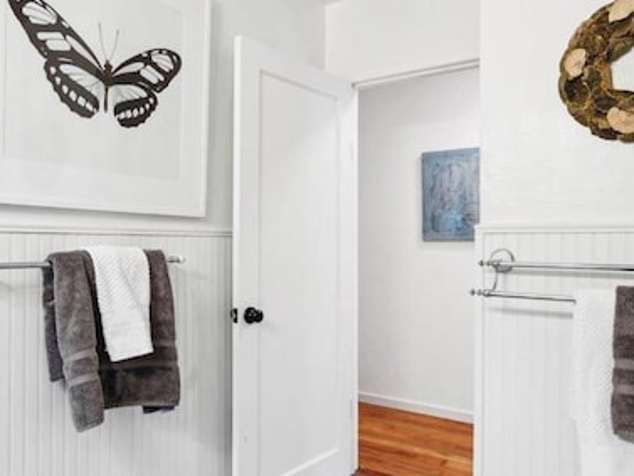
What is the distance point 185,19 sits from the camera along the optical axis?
191 centimetres

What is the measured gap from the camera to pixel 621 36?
53.0 inches

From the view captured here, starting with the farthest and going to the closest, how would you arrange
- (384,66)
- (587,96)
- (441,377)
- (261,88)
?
(441,377)
(384,66)
(261,88)
(587,96)

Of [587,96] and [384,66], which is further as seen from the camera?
[384,66]

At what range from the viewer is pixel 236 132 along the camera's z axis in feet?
6.53

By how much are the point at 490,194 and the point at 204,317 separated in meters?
1.16

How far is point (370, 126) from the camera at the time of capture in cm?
390

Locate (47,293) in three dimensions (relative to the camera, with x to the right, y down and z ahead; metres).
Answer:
(-0.76, 0.16, 1.44)

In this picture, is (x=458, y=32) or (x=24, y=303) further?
(x=458, y=32)

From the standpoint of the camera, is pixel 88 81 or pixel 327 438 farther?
pixel 327 438

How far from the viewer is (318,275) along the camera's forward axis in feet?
7.92

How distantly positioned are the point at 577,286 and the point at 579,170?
0.32 meters

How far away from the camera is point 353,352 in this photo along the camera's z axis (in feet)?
8.65

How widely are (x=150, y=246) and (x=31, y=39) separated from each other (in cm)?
71

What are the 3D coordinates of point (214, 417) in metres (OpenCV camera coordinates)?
(-0.42, 0.73, 2.05)

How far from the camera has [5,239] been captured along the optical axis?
1404 mm

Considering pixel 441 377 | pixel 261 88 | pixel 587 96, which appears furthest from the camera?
pixel 441 377

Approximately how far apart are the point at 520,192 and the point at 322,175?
1.12 meters

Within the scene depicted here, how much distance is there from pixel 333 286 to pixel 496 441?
1.17 meters

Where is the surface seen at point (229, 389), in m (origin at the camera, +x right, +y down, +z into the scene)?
(-0.37, 0.64, 2.14)

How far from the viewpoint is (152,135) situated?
180 cm

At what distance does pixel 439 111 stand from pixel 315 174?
1.58 metres

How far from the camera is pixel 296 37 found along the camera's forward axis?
2.51 meters
